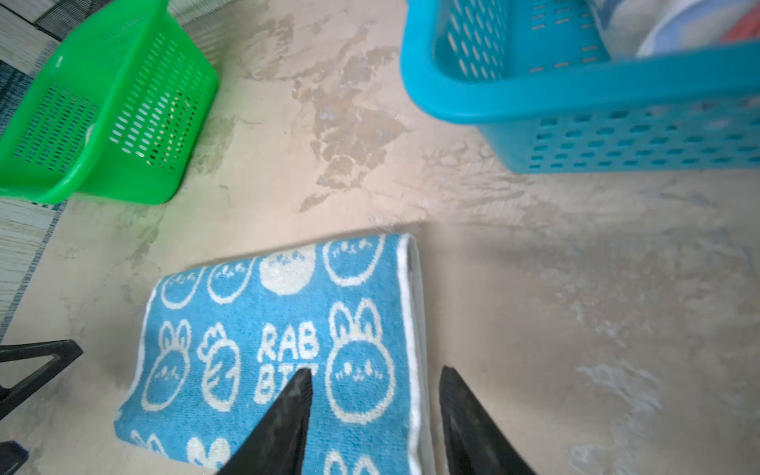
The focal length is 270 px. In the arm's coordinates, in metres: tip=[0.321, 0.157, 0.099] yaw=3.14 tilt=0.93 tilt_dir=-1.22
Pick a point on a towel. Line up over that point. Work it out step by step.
Towel: pixel (320, 307)
Going straight down, the gripper lands at: (423, 371)
Gap right in the picture ≈ -0.069 m
Gap up in the picture ≈ 0.037 m
Picture right, in the arm's axes = (cos(yaw), sin(yaw)) = (cos(3.14), sin(3.14)) = (-1.000, 0.002)
Picture up, in the arm's axes = (-sin(yaw), cos(yaw)) = (-0.002, -1.000)
Move = gap right · picture right + gap up · picture up = -0.069 · (-1.000, 0.002) + 0.037 · (-0.002, -1.000) = (0.069, -0.037) m
Goal = tip + move = (0.321, 0.157) + (0.069, -0.037) = (0.390, 0.120) m
Distance to move = √(0.069² + (-0.037)²) = 0.078 m
Already lined up (within 0.02 m)? 0.078 ≥ 0.02, so no
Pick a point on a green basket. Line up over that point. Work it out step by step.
Green basket: pixel (99, 139)
Going straight down, the gripper lands at: (423, 371)
Gap right in the picture ≈ -0.265 m
Gap up in the picture ≈ 0.180 m
Picture right, in the arm's axes = (cos(yaw), sin(yaw)) = (cos(3.14), sin(3.14)) = (-1.000, 0.002)
Picture up, in the arm's axes = (-sin(yaw), cos(yaw)) = (-0.002, -1.000)
Move = gap right · picture right + gap up · picture up = -0.265 · (-1.000, 0.002) + 0.180 · (-0.002, -1.000) = (0.265, -0.181) m
Goal = tip + move = (0.321, 0.157) + (0.265, -0.181) = (0.586, -0.024) m
Distance to move = √(0.265² + (-0.181)²) = 0.321 m
Already lined up (within 0.02 m)? 0.321 ≥ 0.02, so no
